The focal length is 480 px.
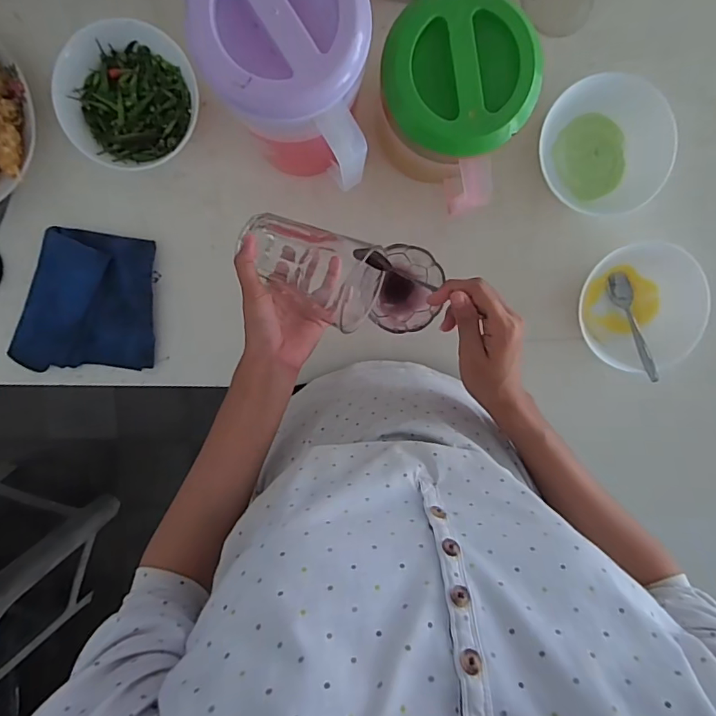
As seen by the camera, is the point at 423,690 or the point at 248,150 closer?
the point at 423,690

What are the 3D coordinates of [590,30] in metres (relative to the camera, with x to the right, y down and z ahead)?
(0.264, -0.373, 0.552)

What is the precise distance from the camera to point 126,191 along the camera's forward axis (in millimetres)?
596

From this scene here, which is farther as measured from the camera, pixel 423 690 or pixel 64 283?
pixel 64 283

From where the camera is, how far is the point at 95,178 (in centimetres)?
58.9

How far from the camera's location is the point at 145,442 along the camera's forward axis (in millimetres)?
1332

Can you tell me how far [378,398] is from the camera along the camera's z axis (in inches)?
17.15

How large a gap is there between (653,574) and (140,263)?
0.585 m

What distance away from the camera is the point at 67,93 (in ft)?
1.639

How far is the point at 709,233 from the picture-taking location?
24.58 inches

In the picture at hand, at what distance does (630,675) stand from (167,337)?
53.2 centimetres

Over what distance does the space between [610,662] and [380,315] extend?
1.318 feet

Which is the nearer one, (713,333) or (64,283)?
(64,283)

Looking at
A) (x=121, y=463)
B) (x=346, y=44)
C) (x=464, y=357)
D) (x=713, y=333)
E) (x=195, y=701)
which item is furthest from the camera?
(x=121, y=463)

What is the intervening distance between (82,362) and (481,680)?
0.547m

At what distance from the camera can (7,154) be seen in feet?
1.629

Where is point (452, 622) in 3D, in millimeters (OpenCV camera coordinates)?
(45, 124, 227)

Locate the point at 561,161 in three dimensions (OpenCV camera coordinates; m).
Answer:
(0.235, -0.226, 0.560)

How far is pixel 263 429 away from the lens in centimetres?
39.9

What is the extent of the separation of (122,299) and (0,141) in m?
0.188

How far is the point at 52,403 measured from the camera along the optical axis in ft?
4.610

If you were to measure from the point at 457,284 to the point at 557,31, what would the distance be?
1.227 ft

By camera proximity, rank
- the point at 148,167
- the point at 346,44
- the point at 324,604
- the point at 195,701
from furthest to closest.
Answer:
the point at 148,167 → the point at 346,44 → the point at 324,604 → the point at 195,701
